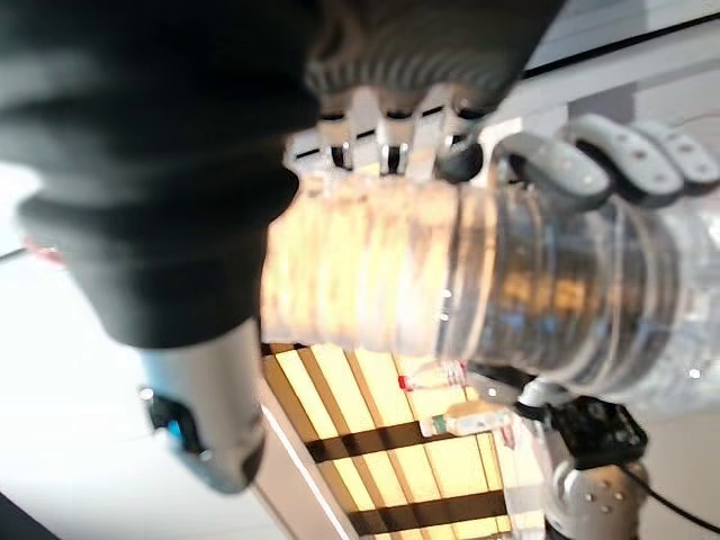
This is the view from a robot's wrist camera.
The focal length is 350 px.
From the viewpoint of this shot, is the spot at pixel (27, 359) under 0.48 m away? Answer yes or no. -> No
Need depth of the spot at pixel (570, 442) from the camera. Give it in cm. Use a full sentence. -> Measured from the camera, the spot at pixel (570, 442) is 21 cm away.
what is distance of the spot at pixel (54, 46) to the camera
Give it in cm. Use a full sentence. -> The estimated depth of the spot at pixel (54, 46) from the camera is 4 cm.
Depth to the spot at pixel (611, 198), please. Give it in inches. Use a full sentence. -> The camera sees the spot at pixel (611, 198) at a depth of 4 in.
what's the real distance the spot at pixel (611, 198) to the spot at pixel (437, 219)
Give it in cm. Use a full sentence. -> A string stretched from the spot at pixel (611, 198) to the spot at pixel (437, 219) would measure 5 cm.
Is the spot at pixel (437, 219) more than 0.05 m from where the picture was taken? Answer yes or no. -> Yes
